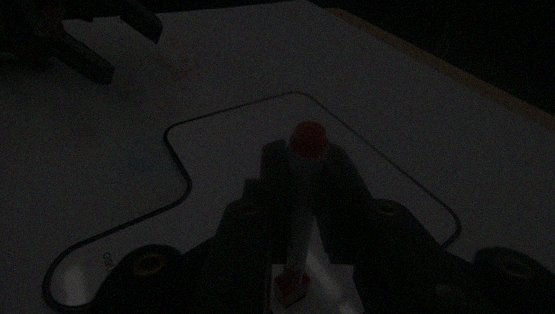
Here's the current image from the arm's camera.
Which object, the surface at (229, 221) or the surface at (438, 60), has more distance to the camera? the surface at (438, 60)
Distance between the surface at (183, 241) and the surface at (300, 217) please 0.107 metres
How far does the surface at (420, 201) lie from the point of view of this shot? 0.223 metres
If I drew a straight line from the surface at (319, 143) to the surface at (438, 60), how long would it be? 0.504 metres
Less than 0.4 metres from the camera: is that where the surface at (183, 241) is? yes
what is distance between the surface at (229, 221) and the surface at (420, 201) 0.201 metres
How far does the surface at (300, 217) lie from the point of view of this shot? 0.095 metres
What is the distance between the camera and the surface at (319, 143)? 0.082 metres
